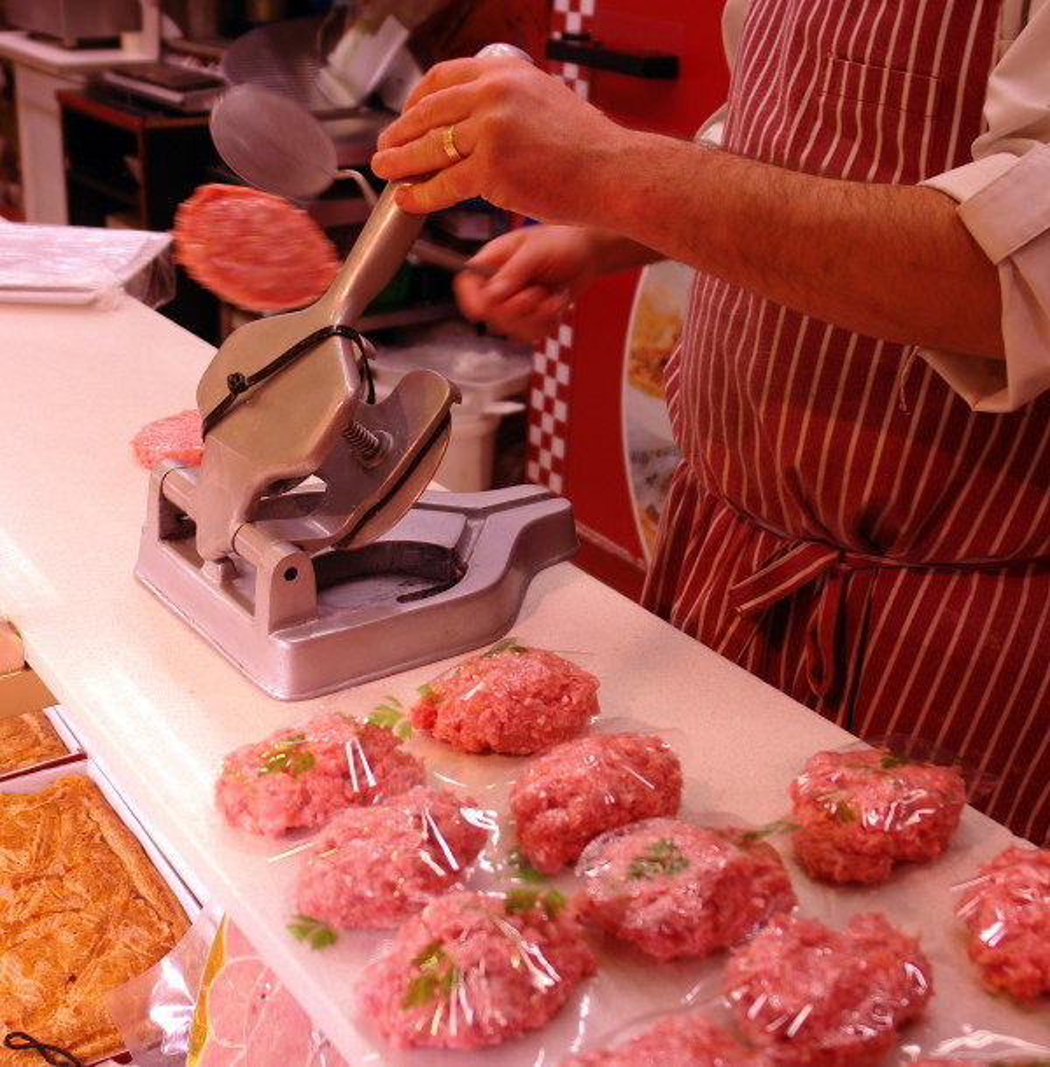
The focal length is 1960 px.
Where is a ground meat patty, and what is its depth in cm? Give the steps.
Position in the image: (475, 971)
Edge pixels: (361, 1006), (581, 938)
Apparent size = sqrt((581 - 361)^2 + (1006 - 938)^2) = 230 px
Real size ≈ 11.0 cm
Distance from the camera = focal length * real size / apparent size = 1960 * 11.0 / 230 = 93.7 cm
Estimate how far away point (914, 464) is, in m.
1.325
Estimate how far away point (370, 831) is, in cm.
101.4
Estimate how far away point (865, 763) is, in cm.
107.5
